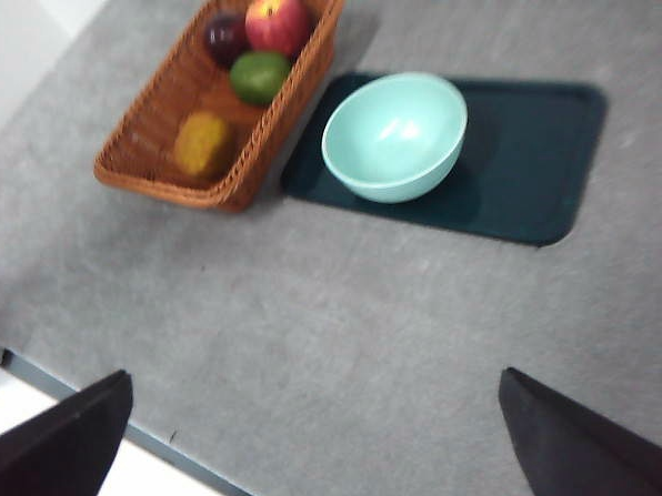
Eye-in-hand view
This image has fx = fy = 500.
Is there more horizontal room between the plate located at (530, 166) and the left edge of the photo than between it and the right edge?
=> yes
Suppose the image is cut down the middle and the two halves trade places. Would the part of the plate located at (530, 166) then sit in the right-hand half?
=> no
